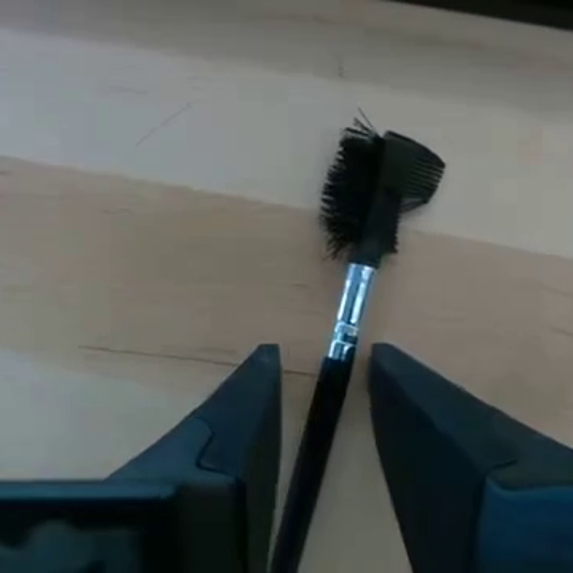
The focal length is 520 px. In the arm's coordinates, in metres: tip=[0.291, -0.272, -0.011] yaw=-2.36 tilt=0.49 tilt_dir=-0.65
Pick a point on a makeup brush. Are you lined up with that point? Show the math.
Makeup brush: pixel (355, 272)
Where the gripper would land: (335, 371)
Gap right in the picture ≈ 0.005 m
Gap up in the picture ≈ 0.021 m
Picture right, in the arm's axes = (cos(yaw), sin(yaw)) = (cos(-2.36), sin(-2.36)) = (-0.710, -0.704)
Picture up, in the arm's axes = (-sin(yaw), cos(yaw)) = (0.704, -0.710)
Move = gap right × picture right + gap up × picture up = 0.005 × (-0.710, -0.704) + 0.021 × (0.704, -0.710) = (0.011, -0.018) m
Goal = tip + move = (0.291, -0.272) + (0.011, -0.018) = (0.302, -0.290) m
Distance to move = √(0.011² + (-0.018)²) = 0.021 m
Lined up (within 0.02 m)? 0.021 ≥ 0.02, so no
